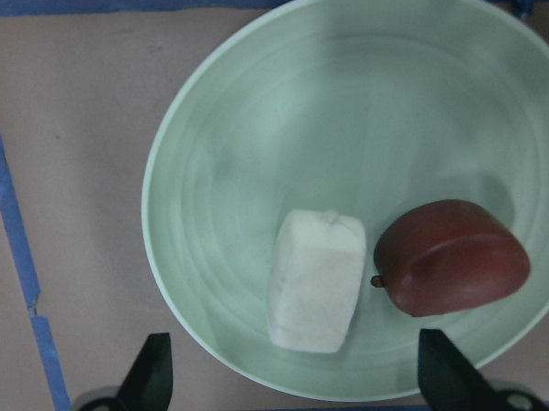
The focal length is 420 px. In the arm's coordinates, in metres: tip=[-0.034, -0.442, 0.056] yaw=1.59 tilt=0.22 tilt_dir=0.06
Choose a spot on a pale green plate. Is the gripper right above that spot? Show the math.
Pale green plate: at (371, 100)
Where the gripper would land: (288, 313)
Error right in the picture ≈ 0.040 m
Error up in the picture ≈ 0.083 m
Picture right, in the arm's axes = (cos(yaw), sin(yaw)) = (cos(1.59), sin(1.59)) = (-0.019, 1.000)
Picture up, in the arm's axes = (-sin(yaw), cos(yaw)) = (-1.000, -0.019)
Move = error right · picture right + error up · picture up = 0.040 · (-0.019, 1.000) + 0.083 · (-1.000, -0.019) = (-0.084, 0.038) m
Target = tip + move = (-0.034, -0.442) + (-0.084, 0.038) = (-0.118, -0.404) m
Length of the move = √((-0.084)² + 0.038²) = 0.092 m
Lined up (within 0.02 m)? 0.092 ≥ 0.02, so no
